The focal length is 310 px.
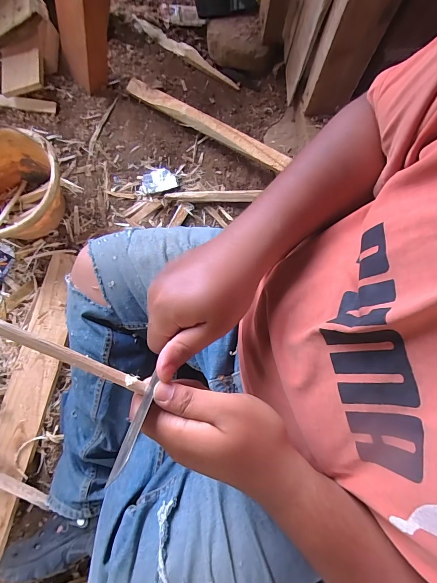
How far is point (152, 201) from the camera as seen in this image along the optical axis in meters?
0.812

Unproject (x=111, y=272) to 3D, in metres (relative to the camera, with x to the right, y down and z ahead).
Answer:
(-0.174, -0.031, 0.510)

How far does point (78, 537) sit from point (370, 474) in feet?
1.821

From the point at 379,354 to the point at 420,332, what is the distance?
36mm

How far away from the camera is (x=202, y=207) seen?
80.5cm

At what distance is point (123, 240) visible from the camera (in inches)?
21.02

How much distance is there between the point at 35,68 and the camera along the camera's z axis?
81.1 centimetres

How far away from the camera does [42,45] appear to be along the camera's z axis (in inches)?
32.26

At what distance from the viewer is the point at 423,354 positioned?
216 millimetres

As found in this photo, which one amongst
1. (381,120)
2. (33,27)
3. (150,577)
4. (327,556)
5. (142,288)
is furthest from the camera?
(33,27)

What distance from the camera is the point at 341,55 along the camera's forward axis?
0.596 meters

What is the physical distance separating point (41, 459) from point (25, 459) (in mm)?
29

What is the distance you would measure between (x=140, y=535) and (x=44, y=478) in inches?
14.67

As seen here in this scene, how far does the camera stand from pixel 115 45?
889 millimetres

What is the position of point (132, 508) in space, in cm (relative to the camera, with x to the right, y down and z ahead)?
(-11.7, 29.4, 42.7)

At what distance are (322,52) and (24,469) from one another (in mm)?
1003

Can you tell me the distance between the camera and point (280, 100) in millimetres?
842

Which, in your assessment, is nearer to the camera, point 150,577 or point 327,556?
point 327,556

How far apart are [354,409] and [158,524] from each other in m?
0.307

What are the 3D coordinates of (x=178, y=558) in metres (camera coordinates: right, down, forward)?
(-0.047, 0.316, 0.372)

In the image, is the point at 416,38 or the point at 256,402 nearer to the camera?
the point at 256,402

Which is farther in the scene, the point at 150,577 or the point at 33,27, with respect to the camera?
the point at 33,27

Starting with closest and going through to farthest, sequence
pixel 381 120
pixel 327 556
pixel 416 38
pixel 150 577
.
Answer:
pixel 327 556 < pixel 381 120 < pixel 150 577 < pixel 416 38
